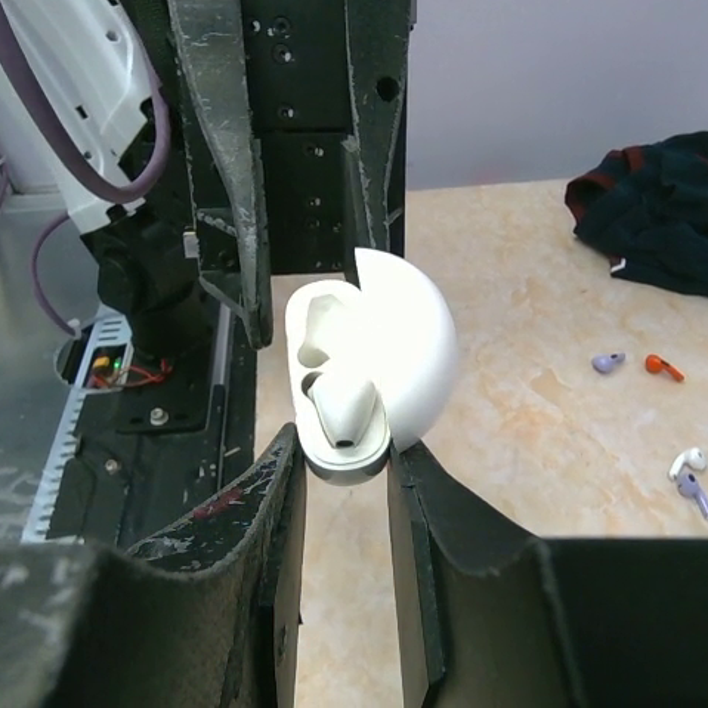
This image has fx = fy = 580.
The white earbud at pixel (342, 396) lies roughly 1 inch from the fingertips.
